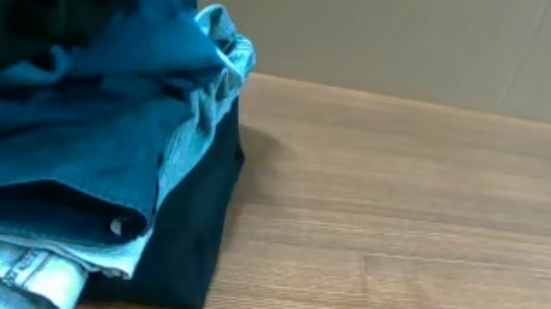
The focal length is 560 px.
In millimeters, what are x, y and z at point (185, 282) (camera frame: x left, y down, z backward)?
(50, 72, -327)

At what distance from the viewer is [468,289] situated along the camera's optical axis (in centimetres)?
37.3

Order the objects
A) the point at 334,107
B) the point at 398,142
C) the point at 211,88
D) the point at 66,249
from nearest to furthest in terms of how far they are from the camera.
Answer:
the point at 66,249
the point at 211,88
the point at 398,142
the point at 334,107

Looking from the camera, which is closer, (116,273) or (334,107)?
(116,273)

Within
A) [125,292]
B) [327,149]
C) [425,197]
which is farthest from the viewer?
[327,149]

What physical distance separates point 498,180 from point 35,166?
15.59 inches

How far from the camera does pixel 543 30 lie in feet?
1.89

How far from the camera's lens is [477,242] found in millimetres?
420

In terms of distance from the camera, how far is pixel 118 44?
0.33 meters

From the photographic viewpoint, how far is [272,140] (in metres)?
0.50

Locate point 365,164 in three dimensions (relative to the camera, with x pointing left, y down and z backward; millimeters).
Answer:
(-80, 9, -492)

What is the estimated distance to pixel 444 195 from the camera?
18.40 inches

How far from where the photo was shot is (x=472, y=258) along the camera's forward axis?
402 millimetres

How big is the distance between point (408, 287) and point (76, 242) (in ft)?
0.68

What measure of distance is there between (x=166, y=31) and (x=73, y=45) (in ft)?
0.20

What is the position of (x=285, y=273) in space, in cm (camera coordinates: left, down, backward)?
(-0.8, 7.6, -36.1)

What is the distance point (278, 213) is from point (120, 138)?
152mm

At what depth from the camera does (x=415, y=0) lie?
568 millimetres

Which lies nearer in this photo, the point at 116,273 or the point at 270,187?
the point at 116,273

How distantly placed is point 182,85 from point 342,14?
272 mm

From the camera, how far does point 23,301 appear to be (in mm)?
274

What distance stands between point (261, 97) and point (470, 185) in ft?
0.73

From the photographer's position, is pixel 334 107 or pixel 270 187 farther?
pixel 334 107
